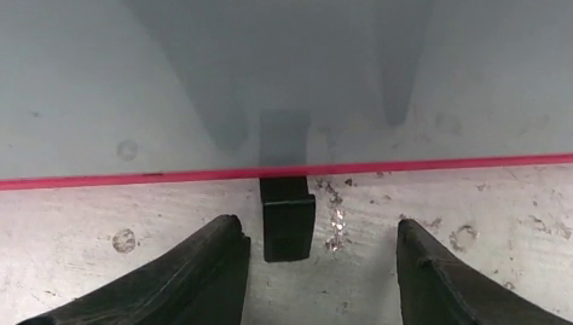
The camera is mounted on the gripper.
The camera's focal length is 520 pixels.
What's the 3D distance the spot at pixel (229, 144) to the spot at pixel (93, 70)? Answer in centimeters. -> Approximately 3.9 cm
Find the difference in distance from the camera, the spot at pixel (359, 277) versus the spot at pixel (374, 80). Answer in centimeters. -> Approximately 4.3 cm
Estimate depth: the spot at pixel (229, 144). Answer in centimeters. -> Approximately 13.3 cm
How far into the scene is the spot at pixel (385, 27), counting from the camera? Answer in centimeters. -> Approximately 9.3 cm
Work out how far the spot at pixel (93, 70) is from the camera's viewpoint. Answer in centimeters. -> Approximately 10.5 cm
Please report the distance between the lens and the spot at pixel (445, 41). Answer in centimeters. -> Approximately 9.7 cm
Tell me the distance from the camera to the spot at pixel (65, 25). Answer in centimeters. -> Approximately 9.3 cm
